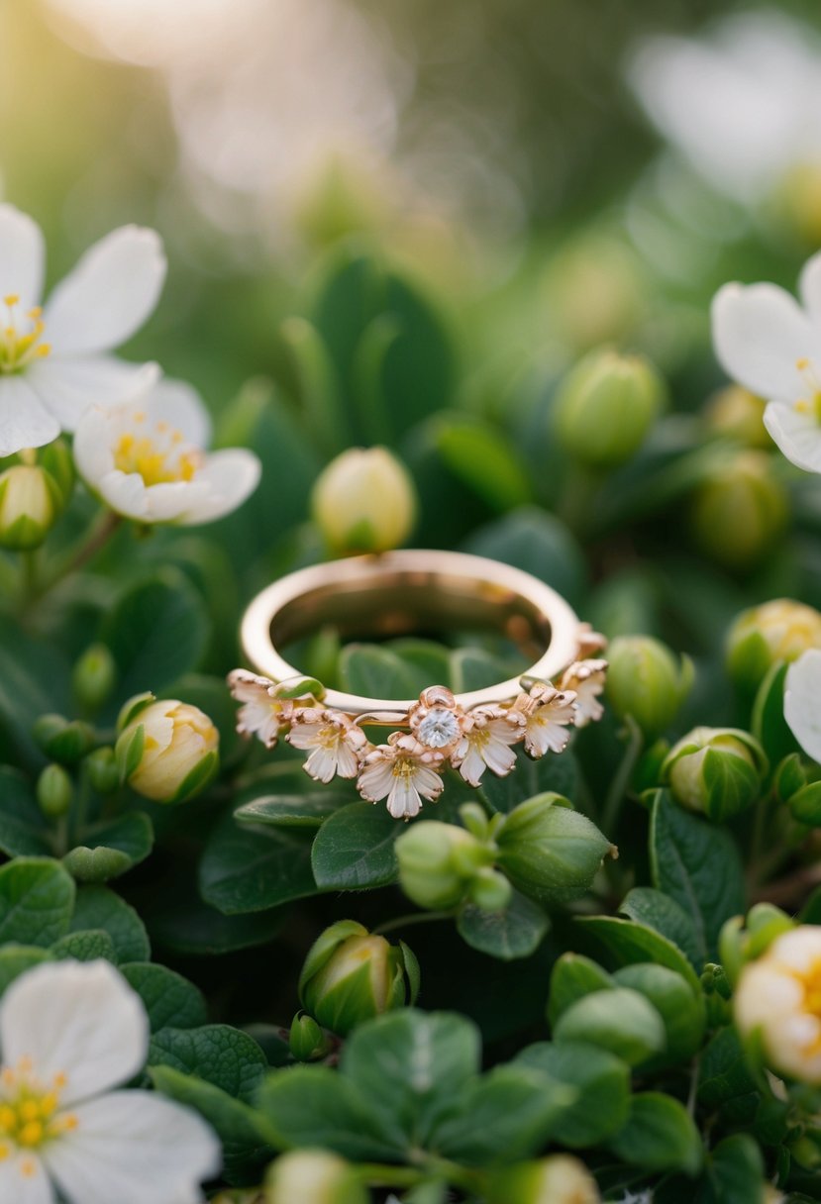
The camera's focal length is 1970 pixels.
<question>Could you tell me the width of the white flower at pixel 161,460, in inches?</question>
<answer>0.5in</answer>
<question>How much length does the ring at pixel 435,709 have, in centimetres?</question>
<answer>2.2cm</answer>
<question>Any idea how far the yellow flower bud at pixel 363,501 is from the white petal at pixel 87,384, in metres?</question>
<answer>0.019m</answer>
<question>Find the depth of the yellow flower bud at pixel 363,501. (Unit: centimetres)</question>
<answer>12.8cm</answer>
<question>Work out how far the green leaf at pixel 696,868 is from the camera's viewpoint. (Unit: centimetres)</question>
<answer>11.3cm</answer>
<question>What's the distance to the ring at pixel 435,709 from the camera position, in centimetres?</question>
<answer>11.1cm</answer>
